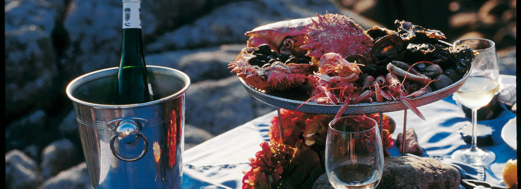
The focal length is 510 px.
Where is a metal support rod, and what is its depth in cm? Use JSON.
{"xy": [404, 132], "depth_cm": 86.4}
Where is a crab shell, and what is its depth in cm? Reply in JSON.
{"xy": [270, 73], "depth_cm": 74.8}
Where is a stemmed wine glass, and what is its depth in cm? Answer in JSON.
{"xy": [478, 94], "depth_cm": 88.2}
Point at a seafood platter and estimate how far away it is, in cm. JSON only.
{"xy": [349, 66], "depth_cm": 71.5}
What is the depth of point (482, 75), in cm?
90.4
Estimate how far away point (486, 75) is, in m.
0.901
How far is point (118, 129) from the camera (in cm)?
72.0
